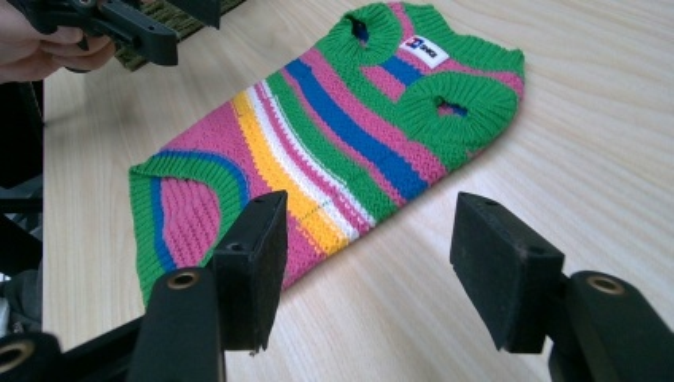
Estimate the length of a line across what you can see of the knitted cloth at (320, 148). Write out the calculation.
True span ≈ 25.8 cm
Edges: (140, 277), (475, 38)
Span in the image = √((475 − 140)² + (277 − 38)²) = 412 px
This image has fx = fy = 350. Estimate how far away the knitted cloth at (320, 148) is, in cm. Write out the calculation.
Depth = focal length × true span / span in the image = 350 × 25.8 / 412 = 21.9 cm
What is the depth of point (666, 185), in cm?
15.2
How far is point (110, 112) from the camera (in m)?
0.338
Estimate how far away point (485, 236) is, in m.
0.083
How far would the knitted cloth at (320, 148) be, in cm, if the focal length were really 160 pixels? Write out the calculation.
Depth = focal length × true span / span in the image = 160 × 25.8 / 412 = 10.0 cm
